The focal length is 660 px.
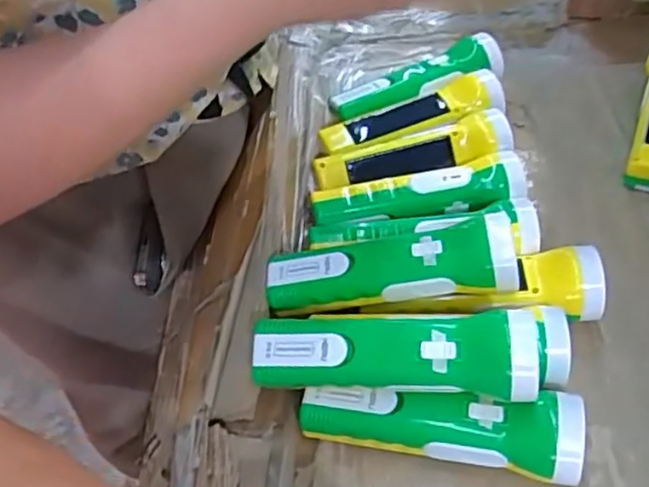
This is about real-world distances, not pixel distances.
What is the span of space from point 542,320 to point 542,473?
0.095 metres

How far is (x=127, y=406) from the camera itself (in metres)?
0.727

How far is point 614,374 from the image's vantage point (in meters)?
0.451

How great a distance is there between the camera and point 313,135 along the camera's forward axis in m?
0.615

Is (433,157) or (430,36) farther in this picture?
(430,36)

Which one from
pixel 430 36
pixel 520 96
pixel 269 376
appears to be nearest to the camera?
pixel 269 376

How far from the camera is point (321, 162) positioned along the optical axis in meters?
0.541

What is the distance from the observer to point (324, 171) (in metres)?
0.544

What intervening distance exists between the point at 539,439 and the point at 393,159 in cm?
26.1

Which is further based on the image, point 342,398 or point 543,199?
point 543,199

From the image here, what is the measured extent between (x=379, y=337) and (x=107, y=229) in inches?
9.07

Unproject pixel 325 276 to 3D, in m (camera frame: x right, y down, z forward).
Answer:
(0.001, 0.022, 0.447)

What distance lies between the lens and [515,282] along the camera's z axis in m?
0.436

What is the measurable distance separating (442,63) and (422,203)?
182mm

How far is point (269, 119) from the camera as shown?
56.7 cm

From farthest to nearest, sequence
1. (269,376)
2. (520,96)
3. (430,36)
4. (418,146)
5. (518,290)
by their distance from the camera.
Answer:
1. (430,36)
2. (520,96)
3. (418,146)
4. (518,290)
5. (269,376)

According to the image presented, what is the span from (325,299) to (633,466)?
0.218 meters

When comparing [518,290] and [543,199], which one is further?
[543,199]

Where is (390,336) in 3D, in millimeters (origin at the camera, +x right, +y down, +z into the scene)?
(39, 55, 389)

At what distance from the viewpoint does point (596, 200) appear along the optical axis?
56.2cm

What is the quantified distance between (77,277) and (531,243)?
343mm

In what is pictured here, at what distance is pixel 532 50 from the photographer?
68.1 cm

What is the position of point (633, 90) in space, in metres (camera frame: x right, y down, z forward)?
(0.289, -0.143, 0.619)
